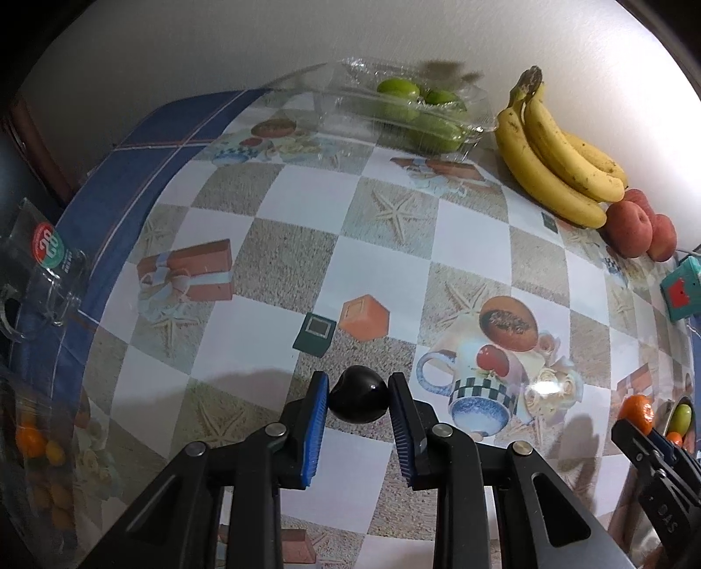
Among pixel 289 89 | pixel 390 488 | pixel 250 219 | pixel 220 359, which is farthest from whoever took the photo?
pixel 289 89

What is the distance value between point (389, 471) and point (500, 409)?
0.081 meters

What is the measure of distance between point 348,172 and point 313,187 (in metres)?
0.035

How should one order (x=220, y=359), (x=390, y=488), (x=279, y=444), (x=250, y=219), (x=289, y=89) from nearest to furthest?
(x=279, y=444) < (x=390, y=488) < (x=220, y=359) < (x=250, y=219) < (x=289, y=89)

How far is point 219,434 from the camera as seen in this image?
135mm

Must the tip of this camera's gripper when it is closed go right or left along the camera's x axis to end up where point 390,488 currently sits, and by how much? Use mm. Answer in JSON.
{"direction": "right", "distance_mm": 20}

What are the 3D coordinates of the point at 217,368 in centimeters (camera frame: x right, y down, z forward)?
(-8.6, 3.7, 14.9)

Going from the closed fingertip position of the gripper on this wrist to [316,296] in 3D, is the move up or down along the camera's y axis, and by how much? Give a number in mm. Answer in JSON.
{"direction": "up", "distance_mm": 42}

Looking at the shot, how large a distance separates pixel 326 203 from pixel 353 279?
0.067 m

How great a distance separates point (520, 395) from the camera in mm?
151

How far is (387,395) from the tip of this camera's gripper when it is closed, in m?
0.025

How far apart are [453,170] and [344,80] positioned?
17.9 cm

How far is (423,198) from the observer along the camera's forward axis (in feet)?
0.659

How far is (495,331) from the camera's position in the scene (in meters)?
0.166

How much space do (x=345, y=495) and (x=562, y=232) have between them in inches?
11.54

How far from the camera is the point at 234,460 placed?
64mm

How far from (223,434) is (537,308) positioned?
0.772ft

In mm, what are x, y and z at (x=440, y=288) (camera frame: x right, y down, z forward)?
(57, -13, 175)

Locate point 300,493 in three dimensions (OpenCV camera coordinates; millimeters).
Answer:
(-31, 107, 126)

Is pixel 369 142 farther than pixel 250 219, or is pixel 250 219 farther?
pixel 369 142

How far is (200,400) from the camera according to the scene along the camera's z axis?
0.141m

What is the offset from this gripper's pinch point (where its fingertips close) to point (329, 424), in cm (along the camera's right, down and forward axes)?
(-1.4, 3.1, 1.2)

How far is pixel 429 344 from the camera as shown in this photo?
161mm

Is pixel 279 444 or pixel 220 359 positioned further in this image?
pixel 220 359

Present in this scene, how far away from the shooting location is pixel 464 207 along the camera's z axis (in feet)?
0.660

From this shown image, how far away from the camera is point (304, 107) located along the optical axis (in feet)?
0.846
